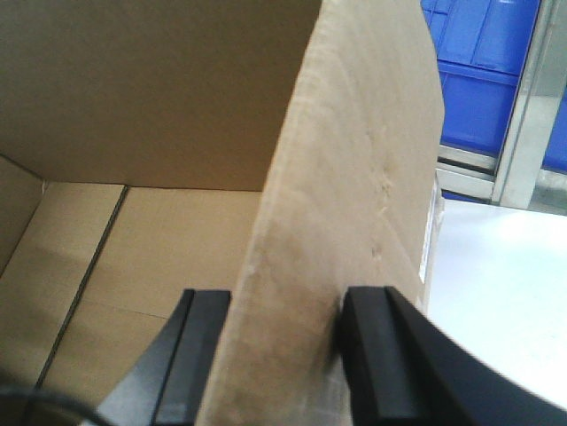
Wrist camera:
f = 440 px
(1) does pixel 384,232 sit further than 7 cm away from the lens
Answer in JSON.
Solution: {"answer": true}
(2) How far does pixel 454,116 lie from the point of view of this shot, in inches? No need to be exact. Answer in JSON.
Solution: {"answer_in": 33}
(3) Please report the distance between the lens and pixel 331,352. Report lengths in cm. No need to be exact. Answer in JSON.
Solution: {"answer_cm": 11}
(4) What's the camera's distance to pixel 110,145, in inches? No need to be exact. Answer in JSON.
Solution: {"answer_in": 14}
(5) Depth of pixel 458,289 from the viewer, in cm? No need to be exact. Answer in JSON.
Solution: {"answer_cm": 63}
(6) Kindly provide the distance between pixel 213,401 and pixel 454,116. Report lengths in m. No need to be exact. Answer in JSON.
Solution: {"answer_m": 0.86}
